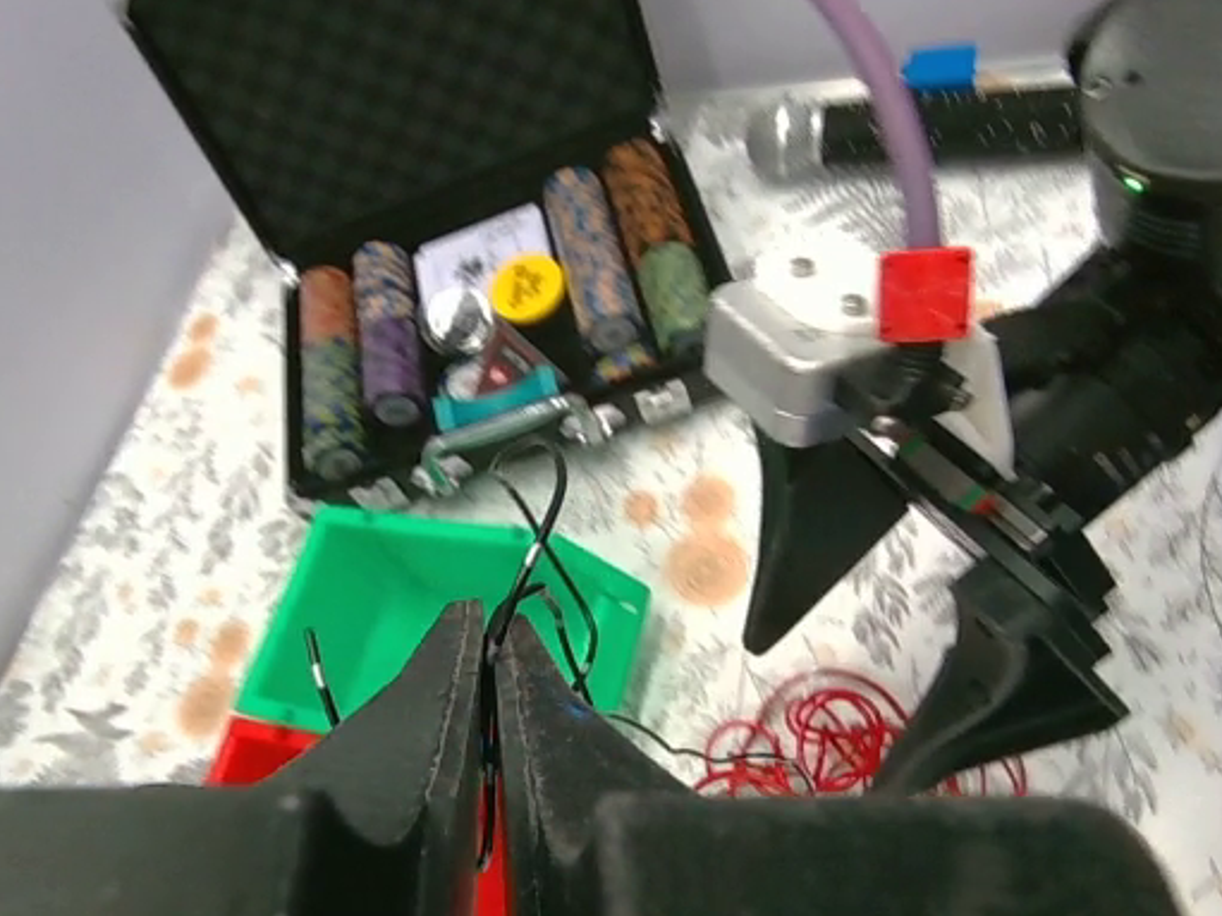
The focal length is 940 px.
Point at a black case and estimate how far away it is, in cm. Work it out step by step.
Location: (369, 84)
Opposite edges: (260, 237), (661, 102)
Size in the image = √((661 - 260)² + (237 - 102)²) = 423 px
Real size ≈ 29.6 cm
Distance from the camera = focal length × real size / size in the image = 940 × 29.6 / 423 = 65.8 cm
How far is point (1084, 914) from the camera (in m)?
0.03
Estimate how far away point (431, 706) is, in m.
0.10
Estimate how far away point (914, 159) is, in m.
0.20
